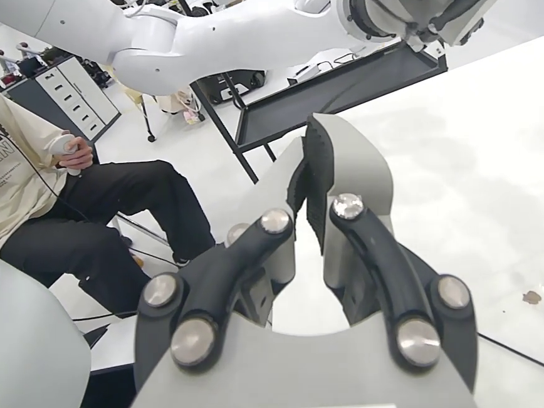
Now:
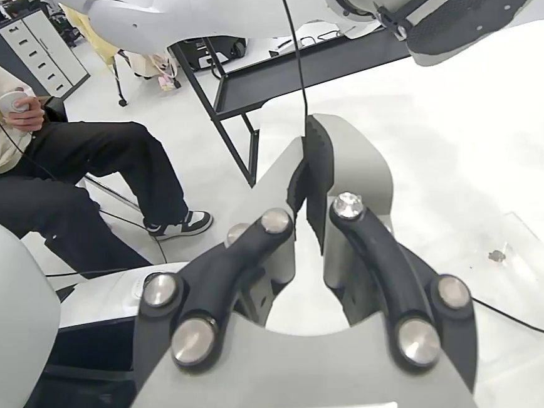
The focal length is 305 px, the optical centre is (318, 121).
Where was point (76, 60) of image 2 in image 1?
[108, 100]
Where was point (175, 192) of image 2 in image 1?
[201, 225]
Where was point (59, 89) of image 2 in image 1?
[93, 129]
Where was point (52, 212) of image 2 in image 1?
[86, 253]
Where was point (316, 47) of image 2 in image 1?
[334, 72]
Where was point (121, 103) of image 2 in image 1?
[150, 139]
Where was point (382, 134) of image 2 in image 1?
[402, 165]
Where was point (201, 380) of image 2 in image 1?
on the gripper
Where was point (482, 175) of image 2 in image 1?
[511, 205]
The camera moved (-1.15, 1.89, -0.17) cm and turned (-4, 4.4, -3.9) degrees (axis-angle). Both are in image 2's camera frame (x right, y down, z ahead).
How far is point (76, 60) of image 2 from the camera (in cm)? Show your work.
In image 1: (108, 100)
Lens distortion: too large to triangulate
Depth ≈ 265.3 cm
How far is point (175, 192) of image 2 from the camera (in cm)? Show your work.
In image 1: (201, 225)
Lens distortion: small
Without the rotation = (201, 225) rotated by (4, -4.4, 3.9) degrees = (170, 196)
Parallax in x = 170 - 175 = -5 px, too small to triangulate
Depth ≈ 96.5 cm
